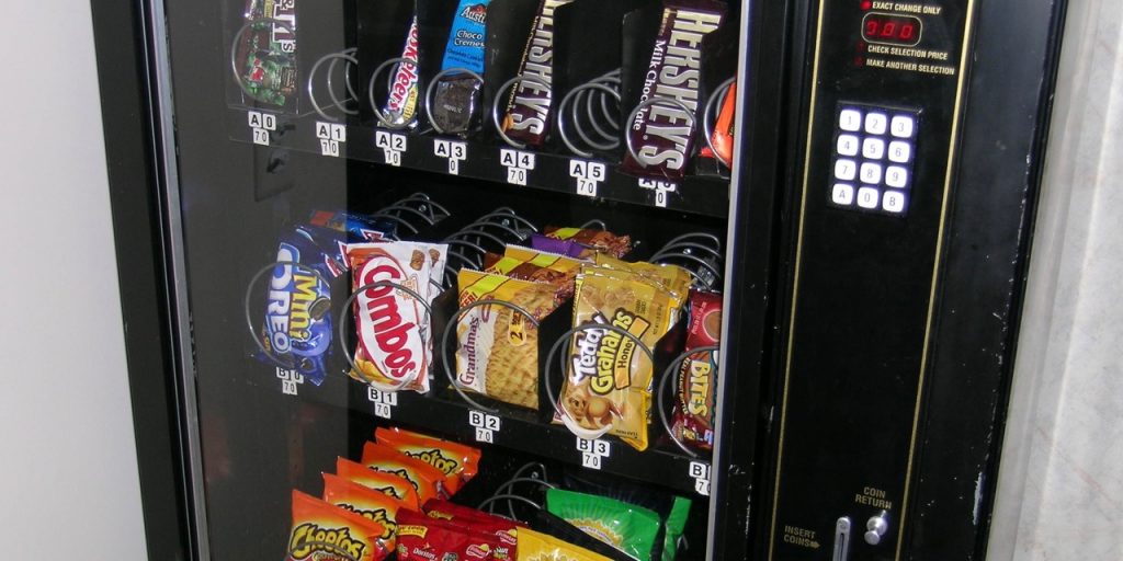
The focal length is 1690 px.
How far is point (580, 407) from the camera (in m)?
1.520
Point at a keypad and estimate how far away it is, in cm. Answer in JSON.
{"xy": [874, 158], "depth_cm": 128.2}
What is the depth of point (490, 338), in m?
1.562
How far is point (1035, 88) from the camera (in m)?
1.227
